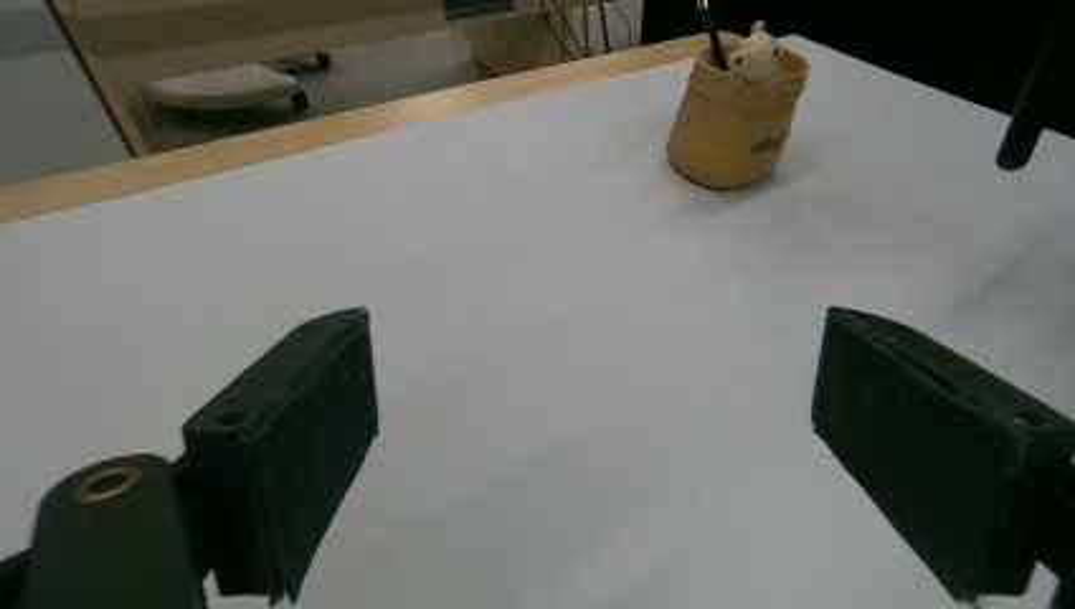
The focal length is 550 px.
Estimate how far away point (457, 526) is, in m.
0.209
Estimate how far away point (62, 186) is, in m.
0.404
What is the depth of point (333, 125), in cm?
48.2
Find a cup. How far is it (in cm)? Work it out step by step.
Pixel: (728, 133)
Edges: (685, 96), (788, 131)
Apparent size = √((788 - 685)² + (131 - 96)²) = 109 px
True size ≈ 7.3 cm
Depth = focal length · true size / apparent size = 550 · 7.3 / 109 = 36.8 cm
